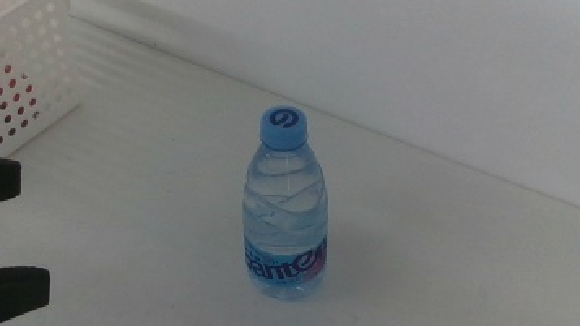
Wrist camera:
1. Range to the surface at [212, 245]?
Approx. 631 millimeters.
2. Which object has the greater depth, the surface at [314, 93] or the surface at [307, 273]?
The surface at [314, 93].
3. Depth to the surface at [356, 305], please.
Approx. 589 millimeters.
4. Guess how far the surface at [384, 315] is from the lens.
Approx. 583 millimeters.
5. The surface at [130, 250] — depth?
Approx. 626 millimeters.
